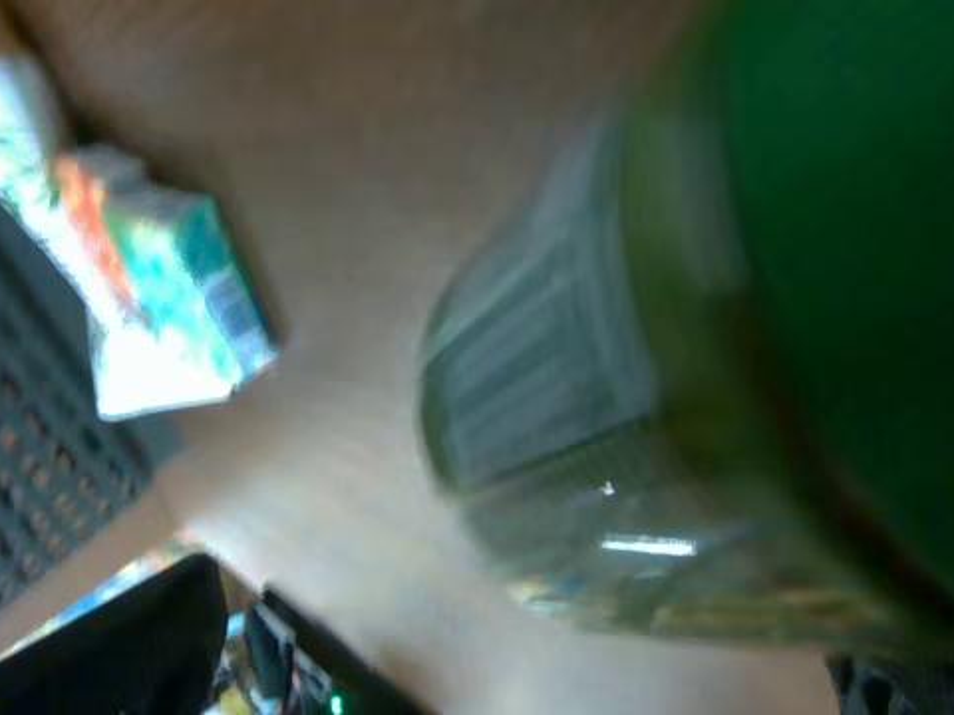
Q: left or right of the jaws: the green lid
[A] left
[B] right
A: [B] right
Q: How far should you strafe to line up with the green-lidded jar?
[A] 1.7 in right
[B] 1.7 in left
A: [A] 1.7 in right
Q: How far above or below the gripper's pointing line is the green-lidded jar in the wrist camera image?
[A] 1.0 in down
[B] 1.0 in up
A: [B] 1.0 in up
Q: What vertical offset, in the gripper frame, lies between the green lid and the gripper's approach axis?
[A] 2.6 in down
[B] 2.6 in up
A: [B] 2.6 in up
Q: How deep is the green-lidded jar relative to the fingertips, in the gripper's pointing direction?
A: 0.6 in
